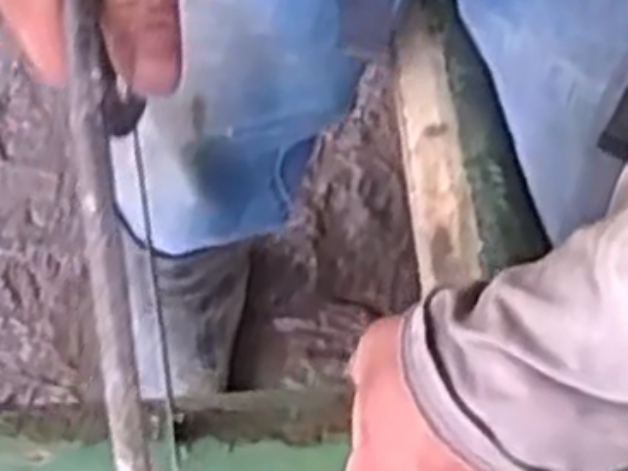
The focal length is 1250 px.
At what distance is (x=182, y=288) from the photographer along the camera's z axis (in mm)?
998

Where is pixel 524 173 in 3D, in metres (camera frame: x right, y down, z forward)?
(0.104, -0.030, 0.624)

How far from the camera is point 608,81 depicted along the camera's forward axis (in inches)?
20.33

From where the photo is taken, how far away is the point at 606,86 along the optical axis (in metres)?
0.519

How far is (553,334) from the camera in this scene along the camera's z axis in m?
0.429

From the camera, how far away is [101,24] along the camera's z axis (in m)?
0.367

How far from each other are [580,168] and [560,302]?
0.158 m

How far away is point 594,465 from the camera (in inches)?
17.99

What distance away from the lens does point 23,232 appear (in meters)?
1.243

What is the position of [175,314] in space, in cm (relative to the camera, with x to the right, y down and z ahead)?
(-12.1, 6.9, 108.4)

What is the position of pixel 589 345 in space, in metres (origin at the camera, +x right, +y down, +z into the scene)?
(0.093, 0.037, 0.425)

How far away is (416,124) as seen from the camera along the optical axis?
660 millimetres

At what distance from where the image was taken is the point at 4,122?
129.3 cm
